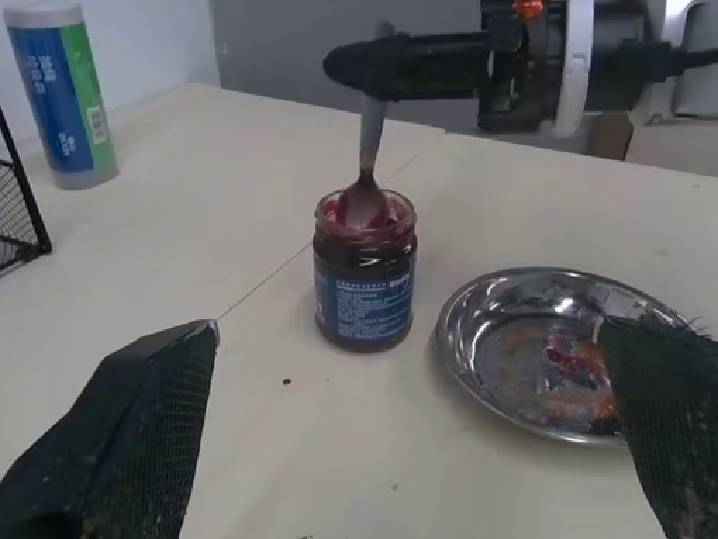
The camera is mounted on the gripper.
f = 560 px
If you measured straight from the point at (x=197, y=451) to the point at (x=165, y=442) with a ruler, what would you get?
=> 1.6 centimetres
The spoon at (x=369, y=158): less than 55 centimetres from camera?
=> Yes
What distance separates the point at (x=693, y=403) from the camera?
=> 7.3 centimetres
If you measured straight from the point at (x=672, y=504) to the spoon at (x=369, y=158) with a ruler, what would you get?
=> 23.6 centimetres
